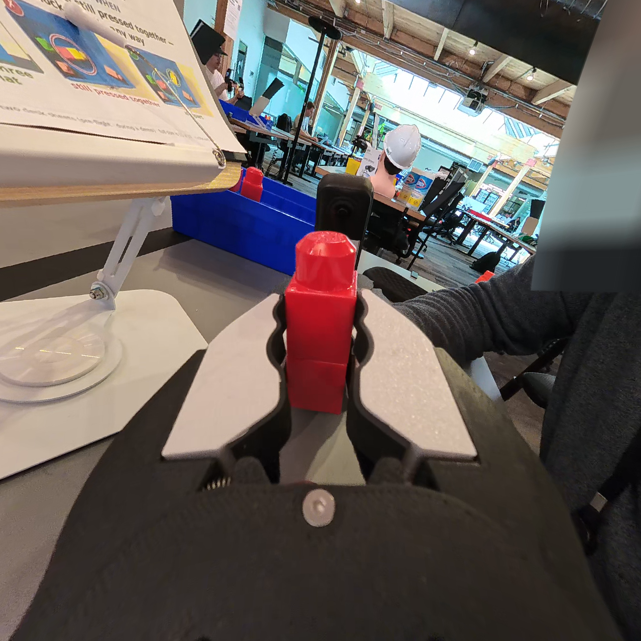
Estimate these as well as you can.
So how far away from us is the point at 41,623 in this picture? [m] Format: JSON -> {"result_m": 0.040}
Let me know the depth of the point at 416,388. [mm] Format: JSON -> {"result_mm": 78}
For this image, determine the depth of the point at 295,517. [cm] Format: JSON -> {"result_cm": 4.8}
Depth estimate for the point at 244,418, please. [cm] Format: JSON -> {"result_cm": 6.9}
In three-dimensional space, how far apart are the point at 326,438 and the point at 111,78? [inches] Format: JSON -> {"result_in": 11.7}
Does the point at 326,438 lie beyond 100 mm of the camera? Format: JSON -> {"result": true}
